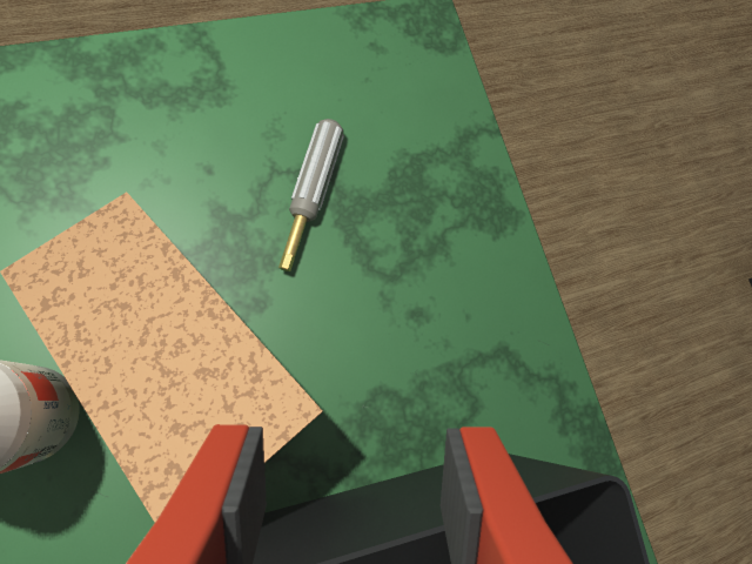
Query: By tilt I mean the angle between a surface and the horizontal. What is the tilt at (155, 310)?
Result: approximately 27 degrees
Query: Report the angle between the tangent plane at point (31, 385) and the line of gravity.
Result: approximately 0 degrees
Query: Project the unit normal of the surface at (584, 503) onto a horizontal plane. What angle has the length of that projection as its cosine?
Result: approximately 0 degrees
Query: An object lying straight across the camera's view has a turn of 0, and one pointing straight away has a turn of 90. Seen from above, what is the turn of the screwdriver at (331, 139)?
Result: approximately 75 degrees
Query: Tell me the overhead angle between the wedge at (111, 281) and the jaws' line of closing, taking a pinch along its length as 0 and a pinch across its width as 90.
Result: approximately 48 degrees
